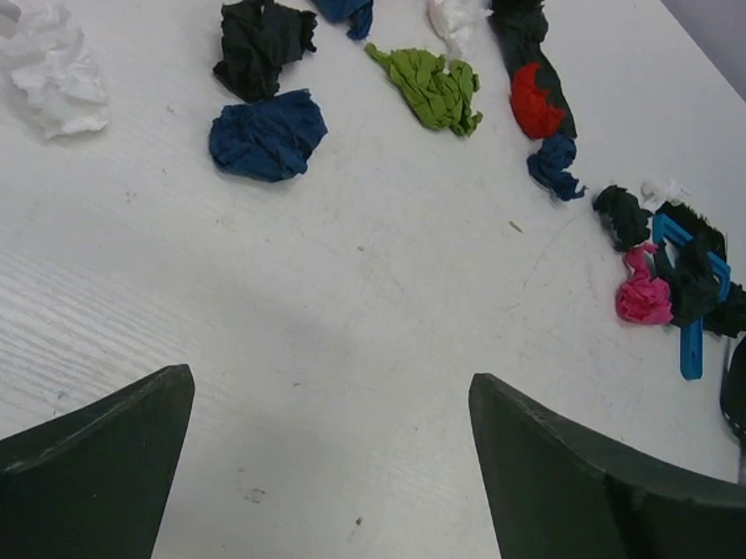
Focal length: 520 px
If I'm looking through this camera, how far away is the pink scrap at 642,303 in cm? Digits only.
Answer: 37.5
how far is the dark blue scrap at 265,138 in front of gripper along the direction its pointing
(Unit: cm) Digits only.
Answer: 12.6
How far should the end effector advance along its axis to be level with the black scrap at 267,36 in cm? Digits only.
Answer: 17.5
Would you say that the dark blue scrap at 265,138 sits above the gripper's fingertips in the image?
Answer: yes
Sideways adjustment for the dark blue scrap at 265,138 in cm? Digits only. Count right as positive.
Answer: -3.3
